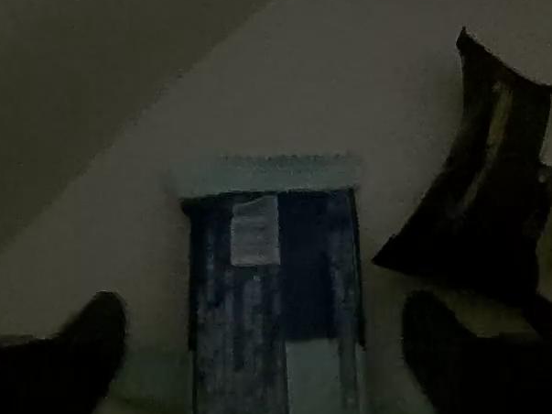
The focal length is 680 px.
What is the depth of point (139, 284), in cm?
17.7
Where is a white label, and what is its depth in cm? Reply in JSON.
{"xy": [254, 220], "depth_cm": 17.3}
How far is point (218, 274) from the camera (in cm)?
16.5
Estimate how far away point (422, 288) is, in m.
0.175
